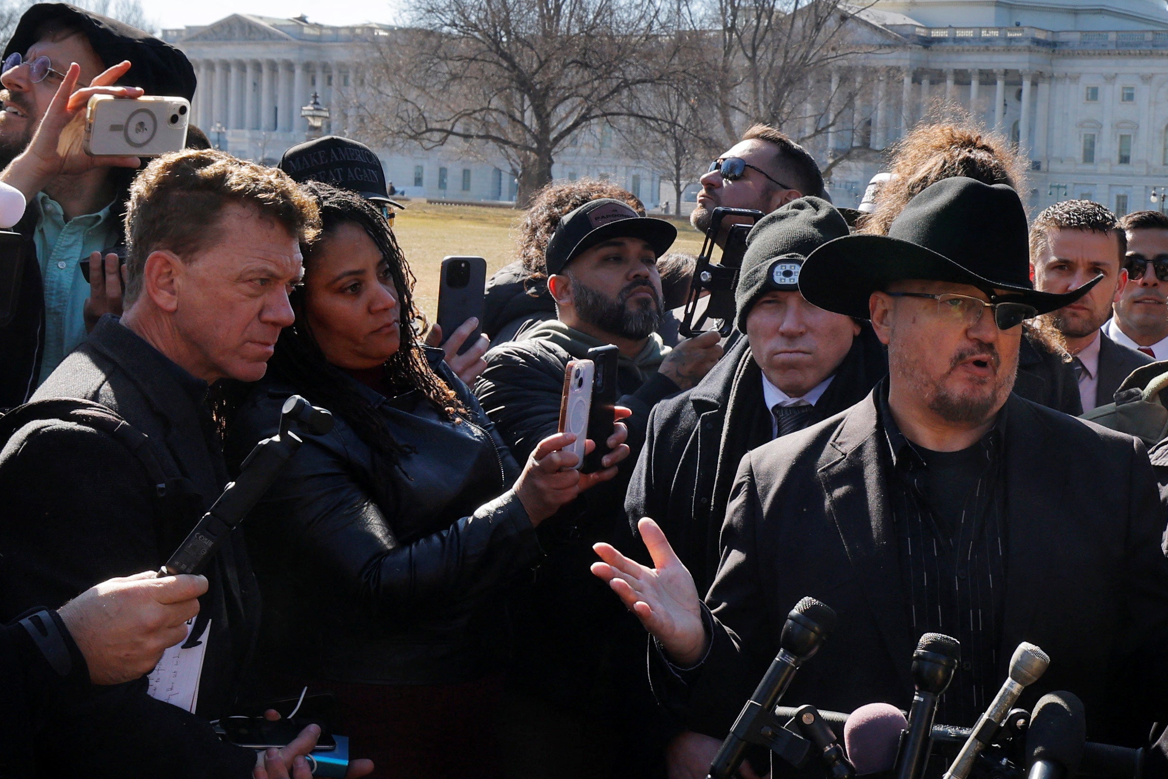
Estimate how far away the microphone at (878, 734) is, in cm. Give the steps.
Edges: (875, 702), (875, 774)
Physical size across the view: about 12.9 cm
Size in pixels = 774 - 702 = 72 px
Focal length: about 1490 px
Depth = focal length * physical size / size in pixels = 1490 * 12.9 / 72 = 267.0 cm
